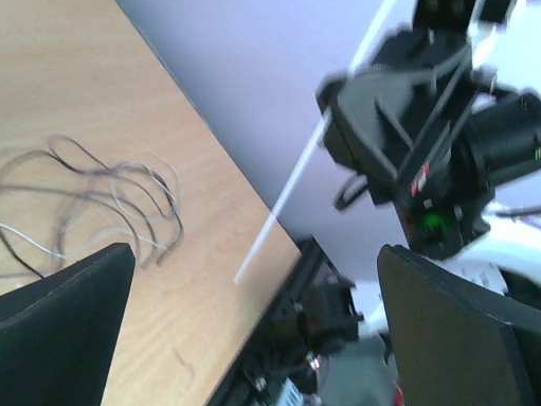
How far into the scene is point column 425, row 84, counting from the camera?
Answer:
~9.8 in
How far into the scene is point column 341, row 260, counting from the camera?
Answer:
~36.3 in
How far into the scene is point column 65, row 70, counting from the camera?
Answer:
~23.3 in
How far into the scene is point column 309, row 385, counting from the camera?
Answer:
~24.7 in
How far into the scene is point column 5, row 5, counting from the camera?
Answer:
~22.2 in
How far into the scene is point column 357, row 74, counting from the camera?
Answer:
~8.5 in
